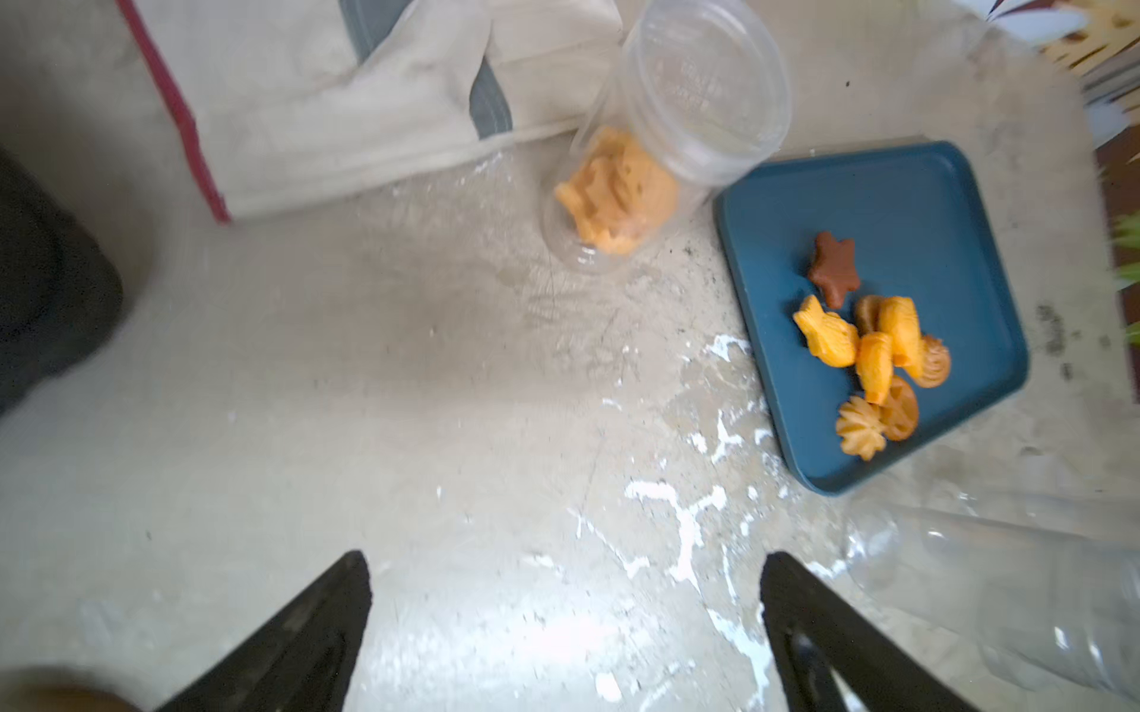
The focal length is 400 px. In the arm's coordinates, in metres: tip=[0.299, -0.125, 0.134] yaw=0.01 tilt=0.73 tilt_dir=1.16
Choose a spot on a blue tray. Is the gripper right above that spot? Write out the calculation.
Blue tray: at (895, 203)
Where the gripper would land: (488, 499)
Error right in the picture ≈ 0.341 m
Error up in the picture ≈ 0.214 m
Picture right, in the arm's axes = (cos(yaw), sin(yaw)) = (cos(0.01), sin(0.01)) = (1.000, 0.010)
Picture up, in the arm's axes = (-sin(yaw), cos(yaw)) = (-0.010, 1.000)
Move = error right × picture right + error up × picture up = 0.341 × (1.000, 0.010) + 0.214 × (-0.010, 1.000) = (0.339, 0.217) m
Goal = tip + move = (0.299, -0.125) + (0.339, 0.217) = (0.638, 0.092) m
Length of the move = √(0.339² + 0.217²) = 0.403 m
Lined up (within 0.02 m)? 0.403 ≥ 0.02, so no
